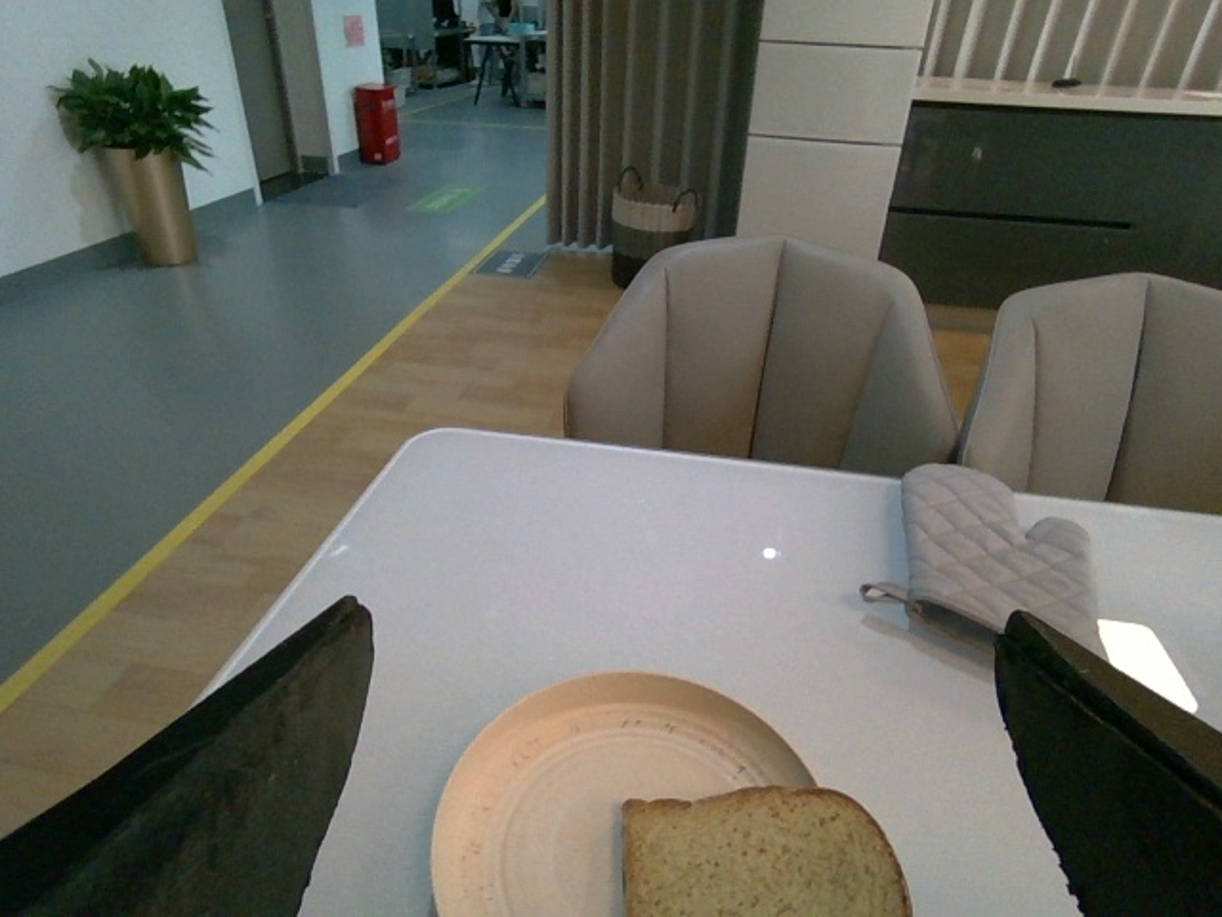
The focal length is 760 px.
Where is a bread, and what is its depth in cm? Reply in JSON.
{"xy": [764, 856], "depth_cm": 38.8}
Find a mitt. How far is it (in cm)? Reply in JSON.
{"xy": [984, 554], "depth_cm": 64.5}
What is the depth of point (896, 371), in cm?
87.1
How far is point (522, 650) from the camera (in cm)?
57.7
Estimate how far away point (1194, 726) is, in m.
0.077
